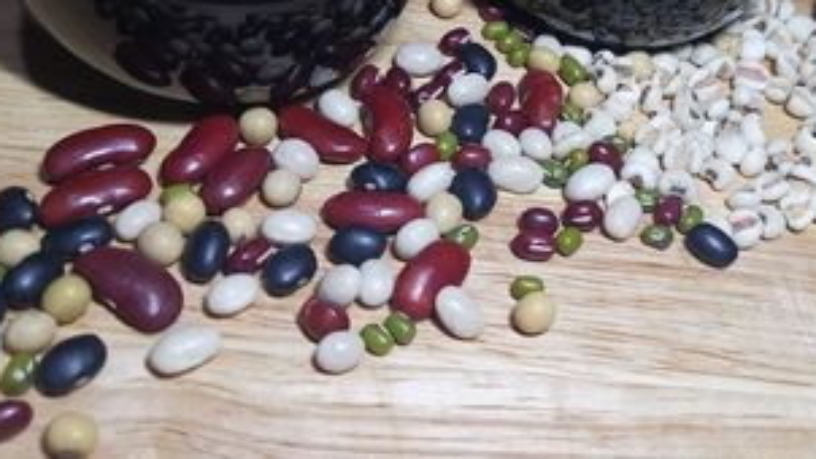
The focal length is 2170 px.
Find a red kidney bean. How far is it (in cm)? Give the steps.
Location: (95, 149)
Opposite edges: (41, 166), (155, 136)
Apparent size = sqrt((155 - 41)^2 + (166 - 136)^2) = 118 px
Physical size ≈ 1.6 cm
Depth = focal length * physical size / apparent size = 2170 * 1.6 / 118 = 29.4 cm
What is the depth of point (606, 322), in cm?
29.9
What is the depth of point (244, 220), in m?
0.296
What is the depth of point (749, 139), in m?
0.329
